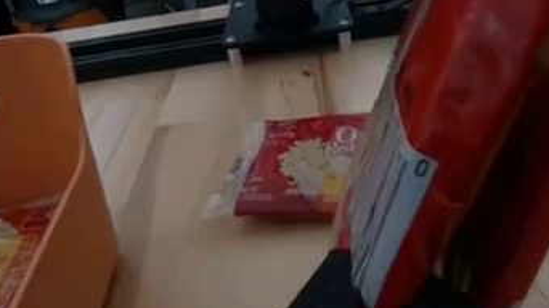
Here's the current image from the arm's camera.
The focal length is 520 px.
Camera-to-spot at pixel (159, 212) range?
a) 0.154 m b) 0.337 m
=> b
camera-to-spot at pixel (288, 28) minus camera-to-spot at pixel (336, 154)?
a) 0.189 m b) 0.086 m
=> a
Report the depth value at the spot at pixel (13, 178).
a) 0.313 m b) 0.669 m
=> a
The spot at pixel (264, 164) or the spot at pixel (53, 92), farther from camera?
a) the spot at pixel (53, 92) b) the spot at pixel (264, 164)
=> b
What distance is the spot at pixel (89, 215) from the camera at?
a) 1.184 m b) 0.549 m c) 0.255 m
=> c
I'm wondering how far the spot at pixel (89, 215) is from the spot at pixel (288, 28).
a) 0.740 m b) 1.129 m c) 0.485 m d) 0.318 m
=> d
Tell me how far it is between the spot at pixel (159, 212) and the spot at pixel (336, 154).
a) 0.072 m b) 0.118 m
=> b
